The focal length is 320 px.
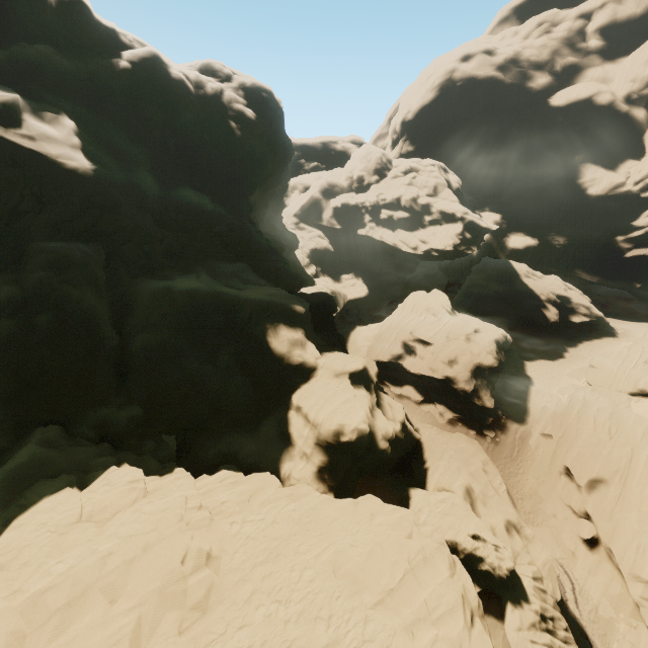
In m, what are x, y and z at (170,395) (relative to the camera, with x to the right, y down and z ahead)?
(-10.60, 4.93, 22.39)

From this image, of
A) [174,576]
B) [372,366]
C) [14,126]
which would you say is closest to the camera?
[174,576]

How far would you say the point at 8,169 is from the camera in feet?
62.8

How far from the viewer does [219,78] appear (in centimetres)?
3897

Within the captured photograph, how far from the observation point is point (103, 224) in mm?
24047

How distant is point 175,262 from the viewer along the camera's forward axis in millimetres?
30375

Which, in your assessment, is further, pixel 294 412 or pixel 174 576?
pixel 294 412

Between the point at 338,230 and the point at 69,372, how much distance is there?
2100 inches

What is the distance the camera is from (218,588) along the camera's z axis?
1258 centimetres

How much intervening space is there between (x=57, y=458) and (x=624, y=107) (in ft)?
355

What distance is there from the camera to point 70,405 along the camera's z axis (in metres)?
19.4

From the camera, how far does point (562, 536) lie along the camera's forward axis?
1009 inches

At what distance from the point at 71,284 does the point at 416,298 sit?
38.7 metres

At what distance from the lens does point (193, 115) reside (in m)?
34.9

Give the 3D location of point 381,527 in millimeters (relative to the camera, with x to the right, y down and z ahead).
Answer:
(2850, 10113, 16141)

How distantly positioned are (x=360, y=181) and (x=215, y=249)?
143 feet

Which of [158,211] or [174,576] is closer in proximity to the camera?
[174,576]

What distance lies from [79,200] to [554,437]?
44500mm

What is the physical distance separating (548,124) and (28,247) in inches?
4056

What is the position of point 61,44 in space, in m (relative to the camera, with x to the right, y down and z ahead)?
(-23.06, -24.57, 28.44)

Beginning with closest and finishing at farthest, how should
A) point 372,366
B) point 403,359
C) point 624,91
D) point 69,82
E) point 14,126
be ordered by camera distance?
point 14,126
point 69,82
point 403,359
point 372,366
point 624,91

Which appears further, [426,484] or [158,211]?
[158,211]

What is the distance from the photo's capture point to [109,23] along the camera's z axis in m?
31.6
